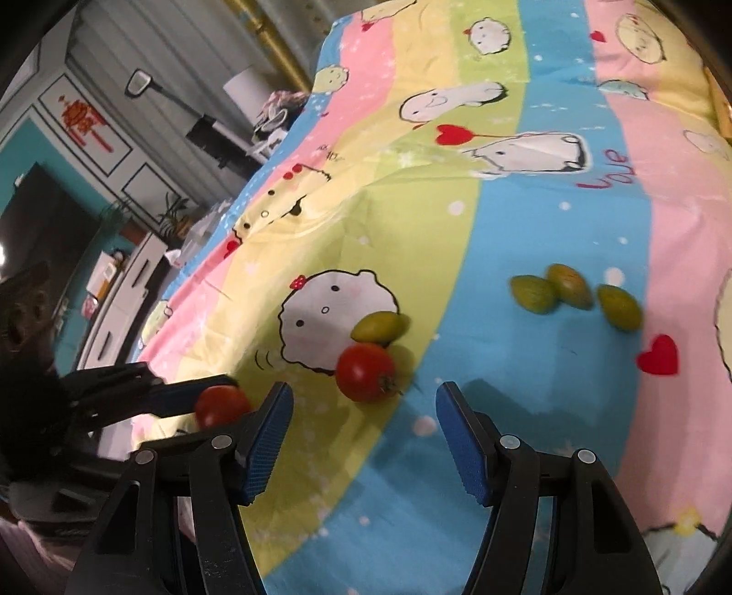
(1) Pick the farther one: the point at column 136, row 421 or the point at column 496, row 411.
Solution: The point at column 136, row 421.
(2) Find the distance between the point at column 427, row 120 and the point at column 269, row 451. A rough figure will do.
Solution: 385 mm.
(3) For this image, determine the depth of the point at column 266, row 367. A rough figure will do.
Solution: 167 mm.
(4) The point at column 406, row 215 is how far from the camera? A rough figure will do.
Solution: 192 mm.
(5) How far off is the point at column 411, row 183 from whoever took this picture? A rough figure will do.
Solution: 194 mm.
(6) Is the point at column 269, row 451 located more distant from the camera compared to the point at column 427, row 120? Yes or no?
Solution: No.
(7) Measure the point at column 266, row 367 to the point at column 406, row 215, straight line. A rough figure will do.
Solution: 141 mm.
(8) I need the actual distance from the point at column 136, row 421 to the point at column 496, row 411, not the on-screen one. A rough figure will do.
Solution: 388 mm.
